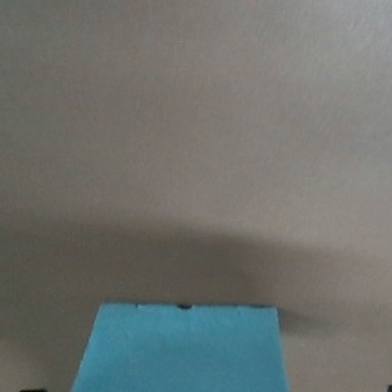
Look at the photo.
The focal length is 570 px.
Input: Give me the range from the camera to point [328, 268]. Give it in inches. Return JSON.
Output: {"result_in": 8}
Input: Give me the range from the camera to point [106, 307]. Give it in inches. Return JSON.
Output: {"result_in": 8}
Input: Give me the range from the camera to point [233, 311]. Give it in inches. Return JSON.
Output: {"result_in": 8}
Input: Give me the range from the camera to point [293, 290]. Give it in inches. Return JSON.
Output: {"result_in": 8}
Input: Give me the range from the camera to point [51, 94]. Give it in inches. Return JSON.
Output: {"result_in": 7}
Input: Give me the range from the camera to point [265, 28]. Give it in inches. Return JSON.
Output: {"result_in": 6}
